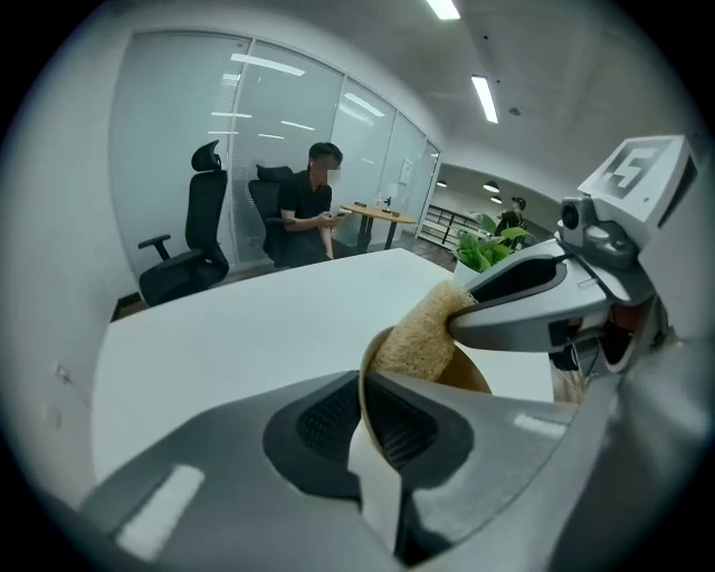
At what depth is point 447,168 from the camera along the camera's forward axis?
3.488m

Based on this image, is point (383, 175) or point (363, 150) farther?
point (383, 175)

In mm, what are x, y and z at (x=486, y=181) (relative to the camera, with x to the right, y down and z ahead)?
(3255, -2703, 3269)

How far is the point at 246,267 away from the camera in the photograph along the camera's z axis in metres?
1.699

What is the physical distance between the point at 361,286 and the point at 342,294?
57mm

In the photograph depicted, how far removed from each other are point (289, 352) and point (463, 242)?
0.423m

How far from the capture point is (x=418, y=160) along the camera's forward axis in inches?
106.10

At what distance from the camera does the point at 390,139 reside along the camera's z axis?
80.77 inches

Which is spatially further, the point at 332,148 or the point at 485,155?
the point at 485,155

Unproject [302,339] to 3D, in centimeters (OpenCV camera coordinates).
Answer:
(-8.3, 7.6, 23.4)

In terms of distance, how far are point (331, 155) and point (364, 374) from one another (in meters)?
1.159

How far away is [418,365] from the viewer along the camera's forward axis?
0.107m

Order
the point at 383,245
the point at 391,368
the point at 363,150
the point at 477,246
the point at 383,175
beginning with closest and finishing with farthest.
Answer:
the point at 391,368, the point at 477,246, the point at 363,150, the point at 383,175, the point at 383,245

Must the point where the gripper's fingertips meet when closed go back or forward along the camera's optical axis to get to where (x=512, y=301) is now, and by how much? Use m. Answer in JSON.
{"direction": "back", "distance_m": 0.030}

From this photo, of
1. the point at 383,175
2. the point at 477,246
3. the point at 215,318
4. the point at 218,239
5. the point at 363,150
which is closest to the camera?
the point at 215,318

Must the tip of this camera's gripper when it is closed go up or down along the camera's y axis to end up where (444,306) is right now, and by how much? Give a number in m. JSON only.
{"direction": "up", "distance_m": 0.040}

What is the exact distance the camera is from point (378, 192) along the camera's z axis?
2.490 m

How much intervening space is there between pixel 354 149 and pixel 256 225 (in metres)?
1.546

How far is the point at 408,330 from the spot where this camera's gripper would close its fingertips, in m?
0.035

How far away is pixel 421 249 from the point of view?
3392 millimetres

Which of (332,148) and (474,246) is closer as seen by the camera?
(474,246)

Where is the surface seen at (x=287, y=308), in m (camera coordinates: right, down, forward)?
(-0.124, 0.038, 0.280)

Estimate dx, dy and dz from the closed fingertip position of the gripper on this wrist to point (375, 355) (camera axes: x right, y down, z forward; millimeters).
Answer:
(5, 0, 15)

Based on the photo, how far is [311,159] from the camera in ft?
2.903

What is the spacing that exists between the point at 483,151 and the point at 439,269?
420.5 cm

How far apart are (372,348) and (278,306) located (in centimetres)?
21.7

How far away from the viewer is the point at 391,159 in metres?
2.285
